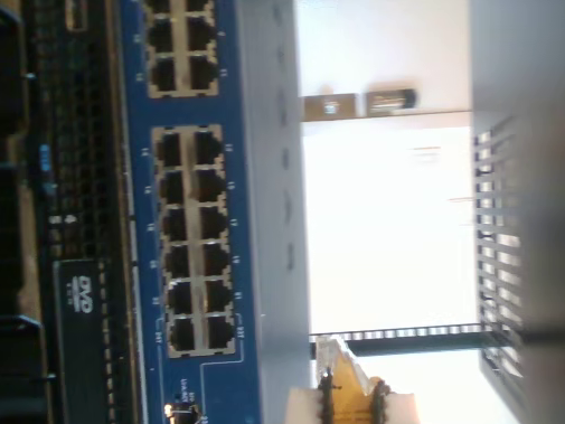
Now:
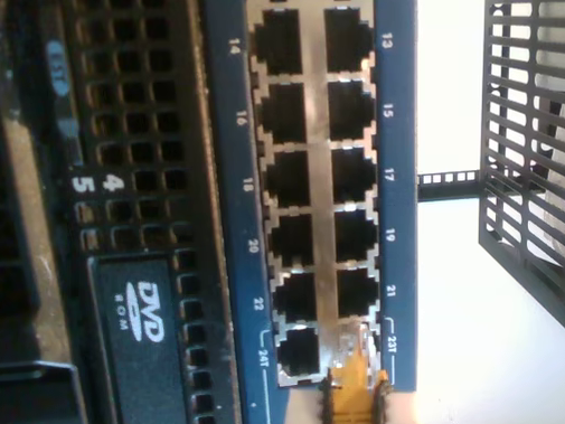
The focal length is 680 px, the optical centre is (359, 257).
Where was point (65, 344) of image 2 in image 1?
[37, 310]
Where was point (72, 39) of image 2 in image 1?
[56, 145]
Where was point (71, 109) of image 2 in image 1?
[51, 179]
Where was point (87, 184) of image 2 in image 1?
[57, 219]
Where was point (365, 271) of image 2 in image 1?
[221, 281]
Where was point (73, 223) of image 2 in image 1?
[48, 241]
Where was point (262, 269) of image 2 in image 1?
[158, 279]
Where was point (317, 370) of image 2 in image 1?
[193, 348]
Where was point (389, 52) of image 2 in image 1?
[229, 154]
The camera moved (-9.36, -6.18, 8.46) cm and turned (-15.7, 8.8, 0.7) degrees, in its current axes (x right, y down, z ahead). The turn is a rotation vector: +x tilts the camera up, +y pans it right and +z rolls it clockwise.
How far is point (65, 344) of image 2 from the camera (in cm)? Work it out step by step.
Same point in image 1: (37, 310)
Lens distortion: small
Corrected for the turn = (37, 310) rotated by (15.7, -8.8, -0.7) degrees = (-110, 123)
Disparity in y = 123 − 344 = -221 px
Pixels from centre = 123 − 257 = -134 px
Depth = (focal length × move down − pixels from centre × move ahead) ÷ disparity = (680 × (-6.18) − (-134) × 8.46) ÷ (-221) = (-4202.4 − (-1133.64)) ÷ (-221) = -3068.76 ÷ (-221) = 13.9 cm
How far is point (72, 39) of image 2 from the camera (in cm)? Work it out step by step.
Same point in image 1: (56, 145)
Lens distortion: small
Corrected for the turn = (56, 145) rotated by (15.7, -8.8, -0.7) degrees = (-120, -77)
Disparity in x = -120 − 72 = -192 px
Pixels from centre = -120 − 359 = -479 px
Depth = (focal length × move right − pixels from centre × move ahead) ÷ disparity = (680 × (-9.36) − (-479) × 8.46) ÷ (-192) = (-6364.8 − (-4052.34)) ÷ (-192) = -2312.46 ÷ (-192) = 12.0 cm
